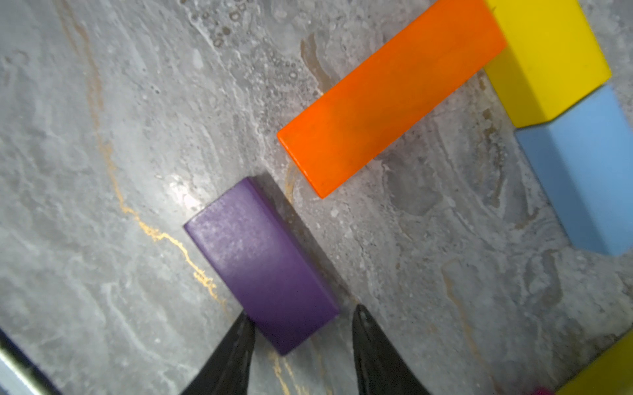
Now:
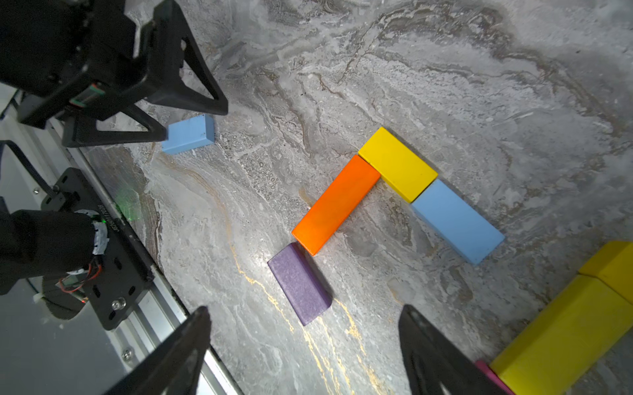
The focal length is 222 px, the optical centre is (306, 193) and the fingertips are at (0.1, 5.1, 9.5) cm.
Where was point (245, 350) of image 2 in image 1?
[126, 375]
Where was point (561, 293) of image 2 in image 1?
out of view
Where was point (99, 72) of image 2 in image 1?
out of view
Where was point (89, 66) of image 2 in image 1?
out of view
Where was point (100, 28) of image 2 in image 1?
out of view
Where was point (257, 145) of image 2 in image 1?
out of view
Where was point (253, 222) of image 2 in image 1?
[171, 95]
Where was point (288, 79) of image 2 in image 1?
out of view
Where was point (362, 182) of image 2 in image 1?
[464, 52]
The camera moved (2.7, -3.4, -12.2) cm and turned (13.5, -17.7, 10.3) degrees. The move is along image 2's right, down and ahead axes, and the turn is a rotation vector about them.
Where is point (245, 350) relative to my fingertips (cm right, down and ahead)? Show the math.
In image 1: (126, 375)
Lens distortion: small
Corrected for the turn = (126, 375) rotated by (-13.5, 17.7, -10.3) degrees = (229, 465)
Parallax in y = 465 - 350 = 115 px
Pixels from centre = 465 - 193 = 272 px
Depth = (focal length * move down - pixels from centre * move ahead) / parallax = (222 * (-3.4) - 272 * (-12.2)) / 115 = (-754.8 - (-3318.4)) / 115 = 2563.6 / 115 = 22.3 cm
Right of the camera: about -6.2 cm
Down from the camera: about 14.8 cm
Offset = (right, down, depth) - fingertips = (-6.2, 14.8, 22.3) - (0.1, 5.1, 9.5) = (-6.3, 9.7, 12.8) cm
Would closing now pinch that exact spot? no
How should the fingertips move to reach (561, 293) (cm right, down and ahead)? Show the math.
In image 1: out of view, so can't triangulate
Depth by eye: about 15.8 cm
Right of the camera: about 18.2 cm
Down from the camera: about 6.7 cm
Offset = (right, down, depth) - fingertips = (18.2, 6.7, 15.8) - (0.1, 5.1, 9.5) = (18.1, 1.6, 6.3) cm
Would closing now pinch that exact spot? no
